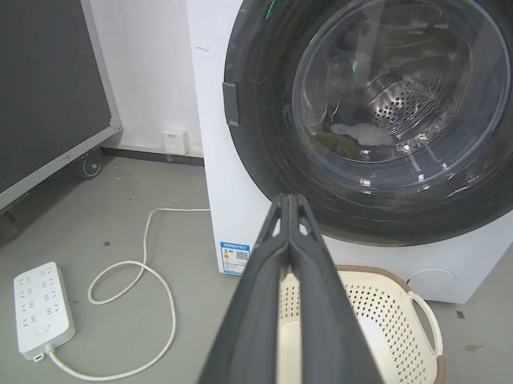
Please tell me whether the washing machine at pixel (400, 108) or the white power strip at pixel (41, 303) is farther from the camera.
the white power strip
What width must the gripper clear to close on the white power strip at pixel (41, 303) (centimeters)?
10.9 cm
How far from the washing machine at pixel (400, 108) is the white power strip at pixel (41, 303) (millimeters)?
858 mm
